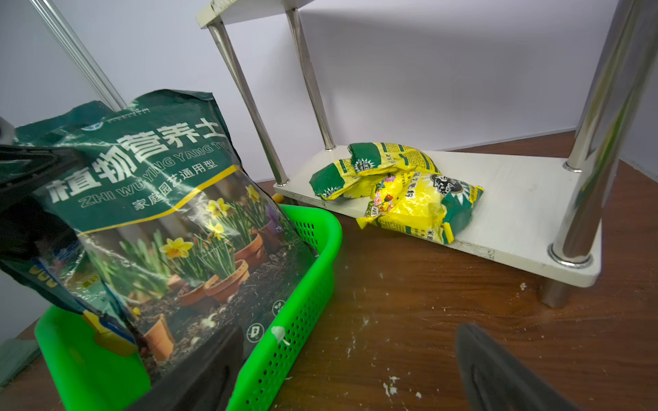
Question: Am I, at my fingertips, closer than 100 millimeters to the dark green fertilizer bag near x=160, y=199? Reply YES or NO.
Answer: NO

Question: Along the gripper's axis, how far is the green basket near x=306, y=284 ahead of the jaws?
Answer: The green basket near x=306, y=284: 11.3 centimeters.

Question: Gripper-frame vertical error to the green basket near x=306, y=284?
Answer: It's 8.4 centimeters down.

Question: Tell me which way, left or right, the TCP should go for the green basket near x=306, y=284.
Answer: Left, I think.

